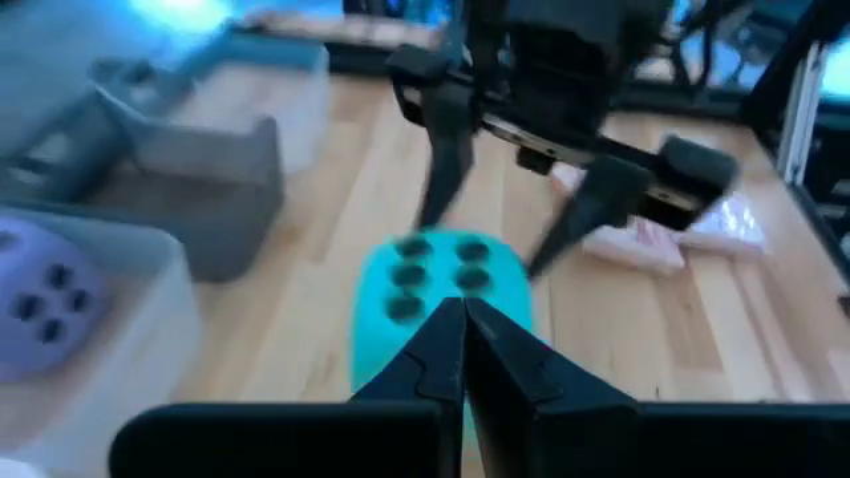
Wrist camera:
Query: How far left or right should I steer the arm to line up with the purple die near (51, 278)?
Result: 25.7 cm left
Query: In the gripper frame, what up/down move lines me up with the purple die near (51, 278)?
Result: 6.1 cm down
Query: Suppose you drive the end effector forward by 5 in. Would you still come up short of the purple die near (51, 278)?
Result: Yes
